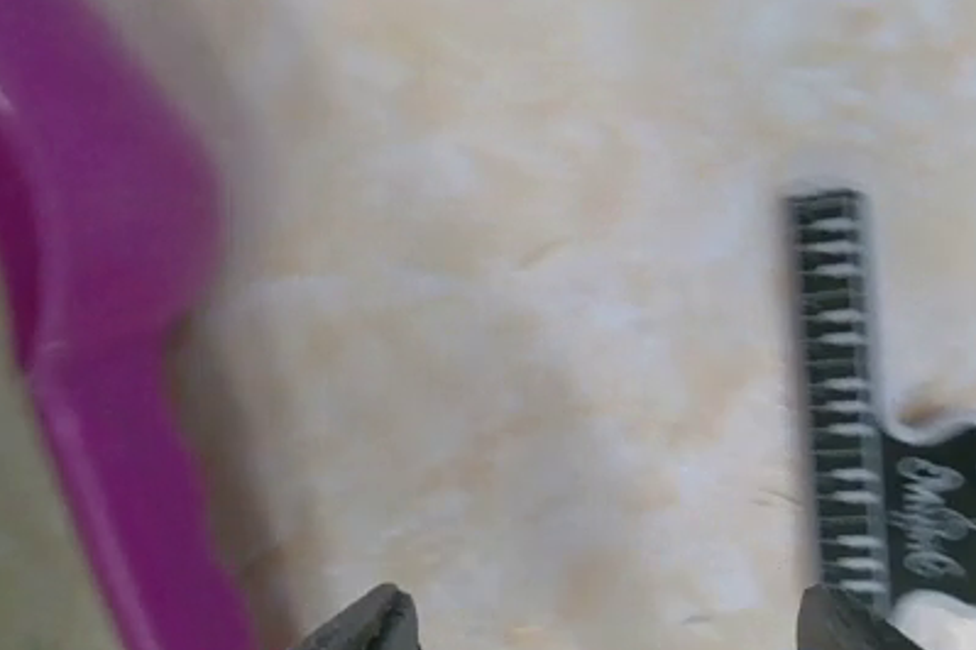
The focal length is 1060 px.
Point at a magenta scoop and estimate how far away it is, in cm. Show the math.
Location: (81, 157)
Opposite edges: (6, 293), (217, 217)
Size in the image = sqrt((217 - 6)**2 + (293 - 217)**2) = 224 px
Actual size ~ 4.2 cm
Depth = focal length * actual size / size in the image = 1060 * 4.2 / 224 = 19.9 cm
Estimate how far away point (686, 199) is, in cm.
24.3
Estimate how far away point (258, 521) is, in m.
0.246
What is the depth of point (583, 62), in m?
0.241
